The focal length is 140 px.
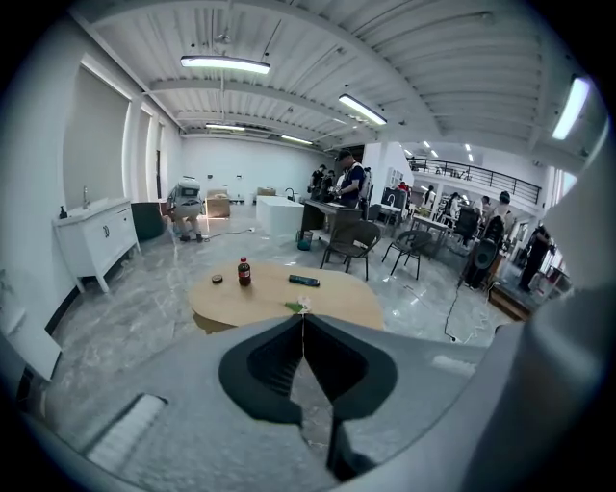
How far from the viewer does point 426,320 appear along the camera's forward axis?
110.0 cm

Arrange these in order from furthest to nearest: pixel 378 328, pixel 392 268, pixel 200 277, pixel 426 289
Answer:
1. pixel 392 268
2. pixel 426 289
3. pixel 200 277
4. pixel 378 328

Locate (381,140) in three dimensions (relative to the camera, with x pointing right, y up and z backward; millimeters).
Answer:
(2184, 2924, -3338)

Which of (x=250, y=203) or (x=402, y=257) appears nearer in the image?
(x=402, y=257)

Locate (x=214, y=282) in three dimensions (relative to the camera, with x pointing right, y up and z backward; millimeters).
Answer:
(-473, -202, -681)

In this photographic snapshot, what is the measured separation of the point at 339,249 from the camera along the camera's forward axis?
1466 millimetres

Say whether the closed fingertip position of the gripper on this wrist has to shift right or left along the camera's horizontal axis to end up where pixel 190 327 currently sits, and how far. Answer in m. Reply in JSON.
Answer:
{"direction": "left", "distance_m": 0.835}

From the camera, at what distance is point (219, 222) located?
2.996 meters

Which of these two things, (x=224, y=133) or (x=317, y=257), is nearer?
(x=317, y=257)

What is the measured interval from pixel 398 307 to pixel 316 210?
1833mm

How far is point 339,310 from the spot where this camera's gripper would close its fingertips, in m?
0.617

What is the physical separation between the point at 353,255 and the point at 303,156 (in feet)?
16.494

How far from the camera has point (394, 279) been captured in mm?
1756

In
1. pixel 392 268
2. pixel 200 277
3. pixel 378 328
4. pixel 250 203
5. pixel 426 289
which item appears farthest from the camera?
pixel 250 203

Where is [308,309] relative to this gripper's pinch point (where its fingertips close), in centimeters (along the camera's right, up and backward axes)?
(0.9, -23.4, -48.8)

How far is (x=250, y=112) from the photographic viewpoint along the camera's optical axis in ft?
10.062

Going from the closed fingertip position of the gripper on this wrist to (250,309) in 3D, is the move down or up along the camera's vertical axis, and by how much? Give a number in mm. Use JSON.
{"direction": "down", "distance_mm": 236}

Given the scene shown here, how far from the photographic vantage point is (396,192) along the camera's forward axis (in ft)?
11.643

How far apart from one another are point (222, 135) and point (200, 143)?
797mm

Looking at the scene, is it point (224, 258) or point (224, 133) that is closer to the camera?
point (224, 258)

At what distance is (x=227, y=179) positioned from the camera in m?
4.482

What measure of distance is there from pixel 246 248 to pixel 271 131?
4.344 meters

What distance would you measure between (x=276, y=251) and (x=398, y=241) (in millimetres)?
1848

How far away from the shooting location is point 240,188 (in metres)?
4.769

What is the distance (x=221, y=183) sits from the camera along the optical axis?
14.620 ft

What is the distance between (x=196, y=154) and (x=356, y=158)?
18.563 ft

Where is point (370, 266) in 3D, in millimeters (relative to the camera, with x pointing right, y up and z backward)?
(959, -337, -2011)
